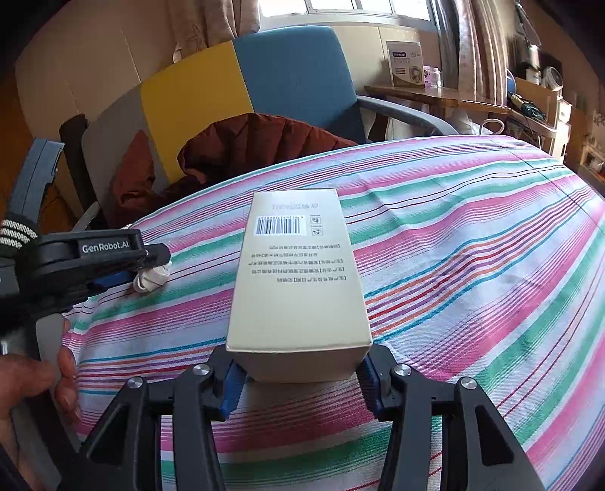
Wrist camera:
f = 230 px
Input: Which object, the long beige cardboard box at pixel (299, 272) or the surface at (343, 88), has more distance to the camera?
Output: the surface at (343, 88)
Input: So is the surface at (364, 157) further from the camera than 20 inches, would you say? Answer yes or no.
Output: no
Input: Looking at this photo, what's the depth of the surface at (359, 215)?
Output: ~7.6 inches
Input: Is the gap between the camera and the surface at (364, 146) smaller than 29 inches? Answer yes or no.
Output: yes
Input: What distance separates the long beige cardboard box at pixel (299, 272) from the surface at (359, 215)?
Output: ~4.7 inches
